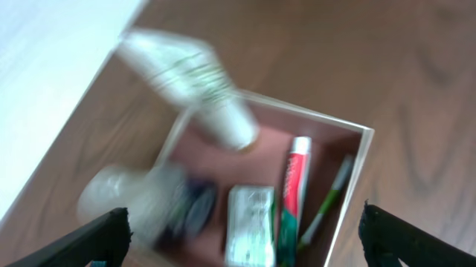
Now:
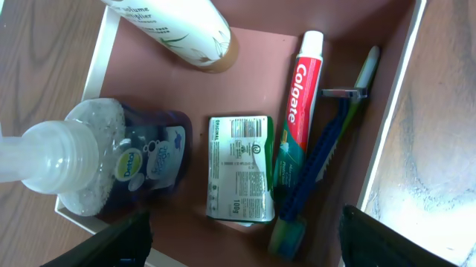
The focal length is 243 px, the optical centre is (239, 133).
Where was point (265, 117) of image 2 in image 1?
[269, 189]
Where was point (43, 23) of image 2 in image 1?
[118, 98]
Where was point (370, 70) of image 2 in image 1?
[345, 168]
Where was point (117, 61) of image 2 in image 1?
[179, 141]
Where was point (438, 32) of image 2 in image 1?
[391, 148]
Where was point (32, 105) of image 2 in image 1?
[94, 156]
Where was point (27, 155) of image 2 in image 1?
[133, 197]
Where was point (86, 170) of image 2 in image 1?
[156, 211]
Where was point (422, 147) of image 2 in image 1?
hidden
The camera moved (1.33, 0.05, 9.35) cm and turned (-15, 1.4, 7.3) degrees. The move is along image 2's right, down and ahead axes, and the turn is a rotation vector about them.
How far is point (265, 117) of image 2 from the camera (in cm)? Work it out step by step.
In image 1: (269, 189)
Lens distortion: small
With the camera's turn undone = (269, 189) rotated by (15, -1.4, -7.3) degrees = (265, 121)
Disparity in y = 121 − 117 = 4 px, too small to triangulate
Estimated depth ≈ 19.7 cm
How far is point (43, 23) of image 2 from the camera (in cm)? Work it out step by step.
In image 1: (118, 98)
Lens distortion: small
With the camera's turn undone = (118, 98) rotated by (15, -1.4, -7.3) degrees = (94, 46)
Disparity in x = 94 − 43 = 51 px
Pixels from centre = 94 − 239 = -145 px
Depth = (focal length × move right − pixels from centre × move ahead) ÷ disparity = (243 × 1.33 − (-145) × 9.35) ÷ 51 = (323.19 − (-1355.75)) ÷ 51 = 1678.94 ÷ 51 = 32.9 cm
